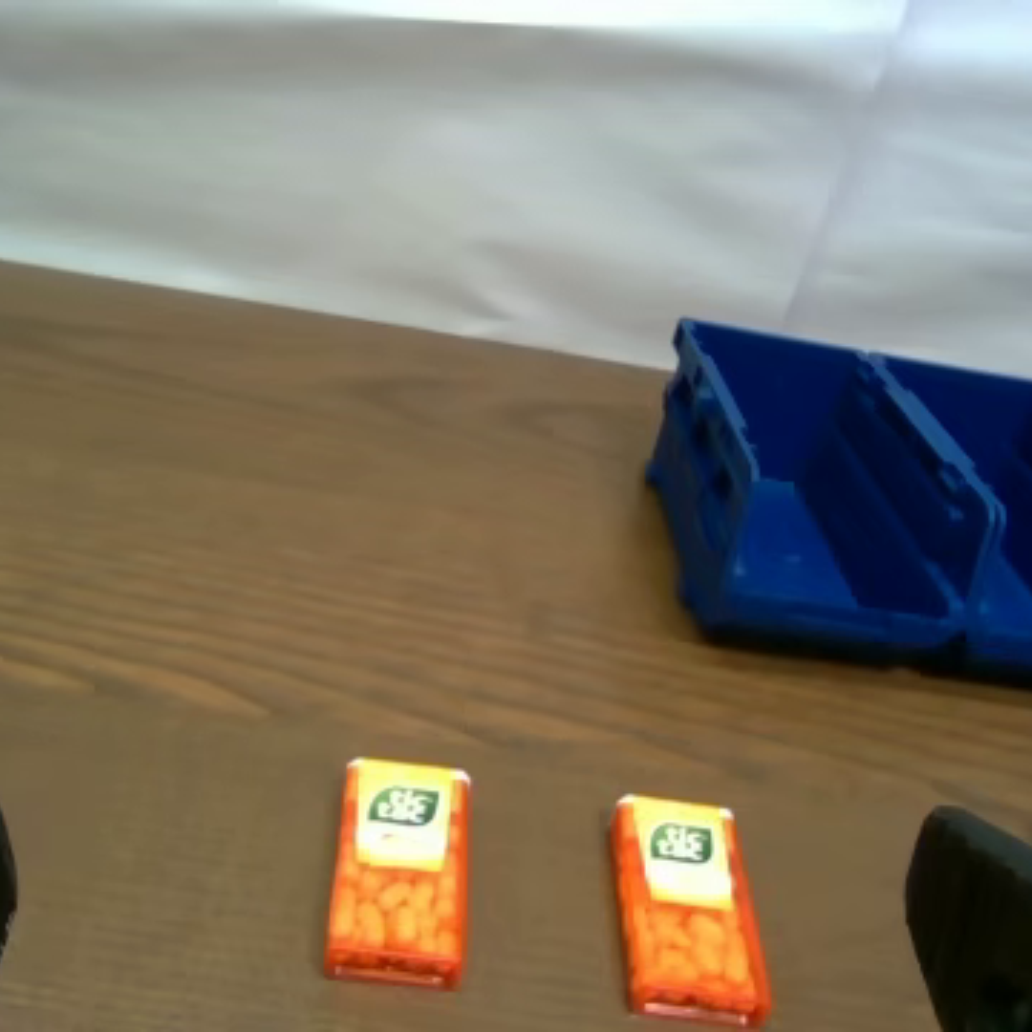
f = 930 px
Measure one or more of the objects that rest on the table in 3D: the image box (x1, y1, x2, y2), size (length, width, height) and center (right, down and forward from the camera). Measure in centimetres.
- orange tic tac box: [324, 757, 470, 989], [6.1, 3.6, 1.5], [-3.3, 10.1, 26.2] cm

